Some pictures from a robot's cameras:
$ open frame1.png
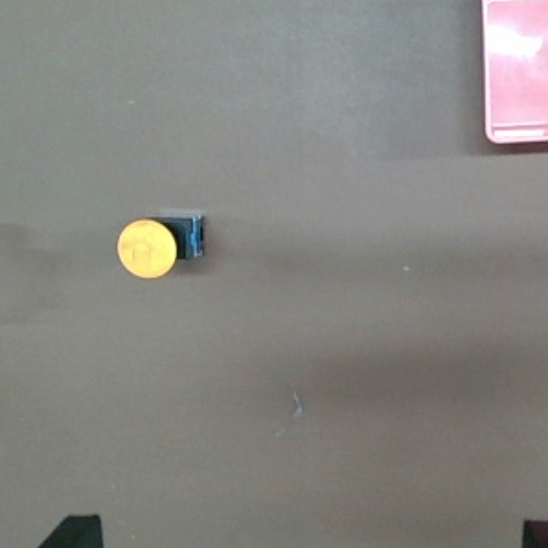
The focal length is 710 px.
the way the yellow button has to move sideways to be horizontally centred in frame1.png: right.
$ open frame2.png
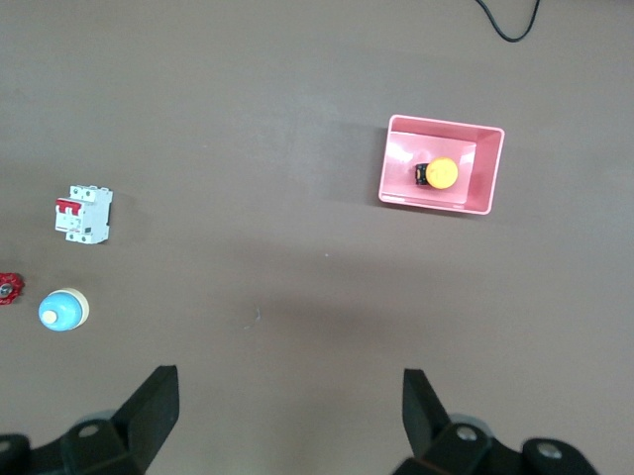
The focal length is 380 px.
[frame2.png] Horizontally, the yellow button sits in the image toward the right.
